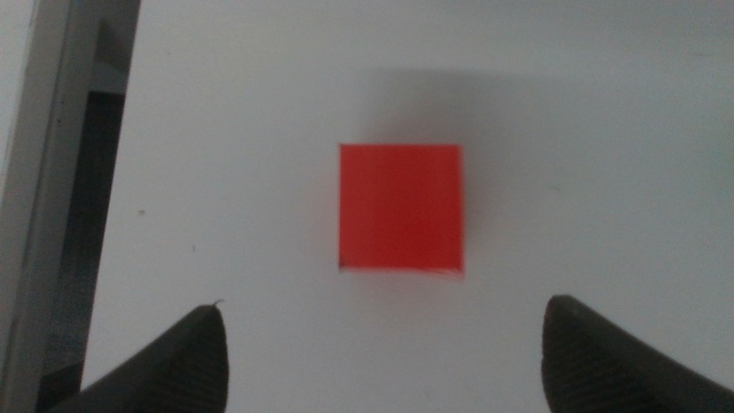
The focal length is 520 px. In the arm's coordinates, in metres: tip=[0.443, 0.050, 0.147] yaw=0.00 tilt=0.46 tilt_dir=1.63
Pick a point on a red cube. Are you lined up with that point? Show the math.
Red cube: at (401, 202)
Spot straight below the gripper: (389, 288)
Gap right in the image ≈ 0.007 m
Gap up in the image ≈ 0.037 m
Image right, in the arm's axes = (cos(yaw), sin(yaw)) = (cos(0.00), sin(0.00)) = (1.000, 0.000)
Image up, in the arm's axes = (-sin(yaw), cos(yaw)) = (0.000, 1.000)
Move = gap right · image right + gap up · image up = 0.007 · (1.000, 0.000) + 0.037 · (0.000, 1.000) = (0.007, 0.037) m
Goal = tip + move = (0.443, 0.050) + (0.007, 0.037) = (0.450, 0.087) m
Distance to move = √(0.007² + 0.037²) = 0.038 m
Lined up (within 0.02 m)? 0.038 ≥ 0.02, so no
